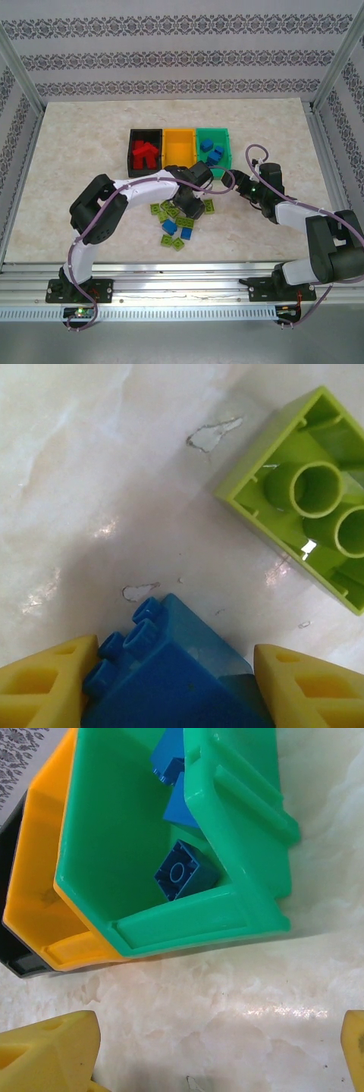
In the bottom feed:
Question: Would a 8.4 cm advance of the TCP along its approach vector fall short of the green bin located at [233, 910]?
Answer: Nope.

